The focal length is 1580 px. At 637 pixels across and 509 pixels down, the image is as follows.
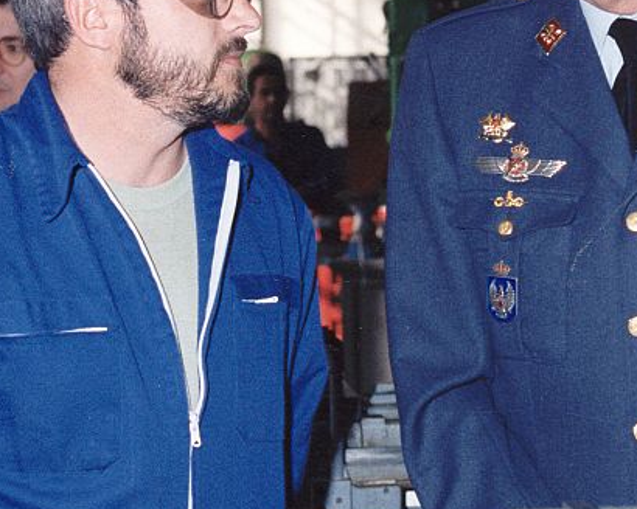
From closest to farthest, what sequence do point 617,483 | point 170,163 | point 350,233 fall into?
point 617,483 → point 170,163 → point 350,233

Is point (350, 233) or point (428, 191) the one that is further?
point (350, 233)

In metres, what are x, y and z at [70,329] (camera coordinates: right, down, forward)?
(-0.24, 0.07, 1.56)

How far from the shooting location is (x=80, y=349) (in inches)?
61.4

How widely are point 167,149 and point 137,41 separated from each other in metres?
0.12

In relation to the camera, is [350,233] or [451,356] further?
[350,233]

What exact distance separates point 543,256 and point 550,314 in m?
0.05

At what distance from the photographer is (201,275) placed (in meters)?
1.65

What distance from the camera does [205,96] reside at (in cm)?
167

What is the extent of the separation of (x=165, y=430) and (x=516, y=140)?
44 cm

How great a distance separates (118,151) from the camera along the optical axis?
1.68 metres

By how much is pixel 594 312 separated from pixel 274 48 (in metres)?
9.76

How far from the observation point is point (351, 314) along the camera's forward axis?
117 inches

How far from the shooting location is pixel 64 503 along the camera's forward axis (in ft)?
5.02

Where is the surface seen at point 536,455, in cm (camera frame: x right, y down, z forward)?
(21, 19, 149)

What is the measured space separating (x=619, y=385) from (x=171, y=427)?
437mm

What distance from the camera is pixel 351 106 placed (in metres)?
8.07

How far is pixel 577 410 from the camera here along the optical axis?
146 centimetres

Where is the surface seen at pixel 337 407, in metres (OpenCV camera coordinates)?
(0.04, 0.27, 2.86)

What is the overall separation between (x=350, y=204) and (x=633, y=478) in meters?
4.09

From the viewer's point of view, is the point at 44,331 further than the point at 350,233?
No

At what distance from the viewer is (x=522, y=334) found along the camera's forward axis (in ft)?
4.89

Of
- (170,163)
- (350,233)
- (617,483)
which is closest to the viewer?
(617,483)
